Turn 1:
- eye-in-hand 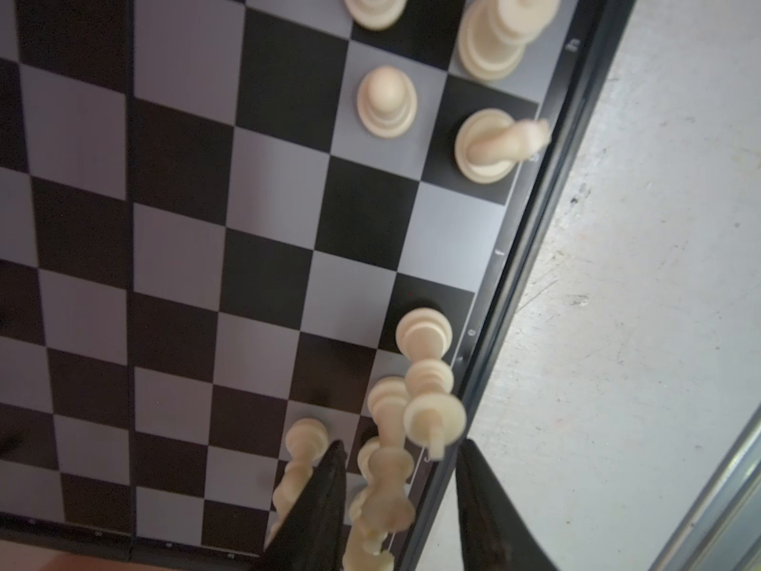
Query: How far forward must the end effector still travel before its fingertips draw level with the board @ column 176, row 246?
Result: around 3.4 cm
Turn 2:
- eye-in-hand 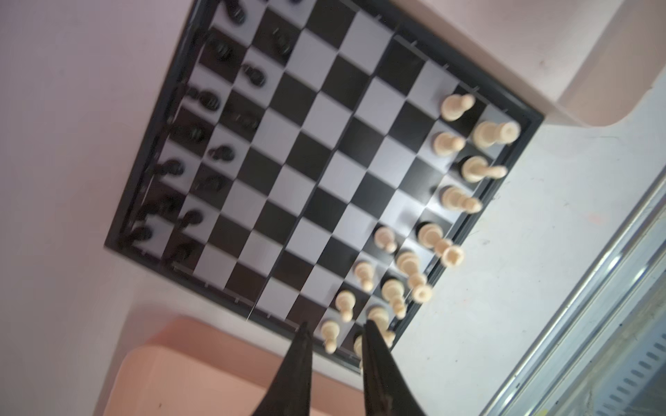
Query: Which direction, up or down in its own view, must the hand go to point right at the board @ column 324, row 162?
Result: up
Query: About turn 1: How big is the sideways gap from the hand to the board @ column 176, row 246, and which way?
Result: left: 6.8 cm
